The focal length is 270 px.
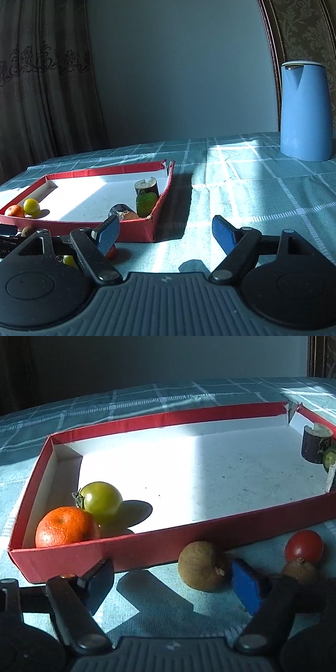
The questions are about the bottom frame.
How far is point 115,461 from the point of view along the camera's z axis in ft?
0.951

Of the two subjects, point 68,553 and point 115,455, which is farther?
point 115,455

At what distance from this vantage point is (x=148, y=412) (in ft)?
1.407

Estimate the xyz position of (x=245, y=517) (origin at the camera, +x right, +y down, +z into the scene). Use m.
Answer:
(0.048, 0.008, 0.163)

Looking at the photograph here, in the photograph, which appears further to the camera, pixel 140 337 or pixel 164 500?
pixel 140 337

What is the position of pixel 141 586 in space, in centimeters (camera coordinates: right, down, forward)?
(-1.7, 5.2, 16.6)

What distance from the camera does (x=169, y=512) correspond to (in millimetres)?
220

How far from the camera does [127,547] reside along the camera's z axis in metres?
0.160

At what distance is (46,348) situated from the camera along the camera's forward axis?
40.31 inches

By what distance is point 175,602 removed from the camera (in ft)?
0.507

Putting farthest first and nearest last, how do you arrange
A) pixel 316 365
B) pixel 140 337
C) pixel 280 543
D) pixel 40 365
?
pixel 40 365 > pixel 140 337 > pixel 316 365 > pixel 280 543

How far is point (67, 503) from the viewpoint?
9.39 inches

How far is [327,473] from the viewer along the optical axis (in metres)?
0.249

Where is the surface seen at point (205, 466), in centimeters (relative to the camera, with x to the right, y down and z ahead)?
(3.7, -3.8, 27.2)

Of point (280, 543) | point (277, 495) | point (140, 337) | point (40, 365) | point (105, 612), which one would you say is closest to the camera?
point (105, 612)

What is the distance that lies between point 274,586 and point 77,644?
0.232 ft

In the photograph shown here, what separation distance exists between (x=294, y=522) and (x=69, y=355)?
1227 mm

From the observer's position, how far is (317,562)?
151mm

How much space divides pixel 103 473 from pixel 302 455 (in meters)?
0.216

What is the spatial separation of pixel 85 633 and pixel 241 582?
79 mm

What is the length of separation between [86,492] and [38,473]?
0.246ft

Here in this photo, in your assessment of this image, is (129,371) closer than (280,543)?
No

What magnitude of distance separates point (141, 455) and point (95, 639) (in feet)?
0.817
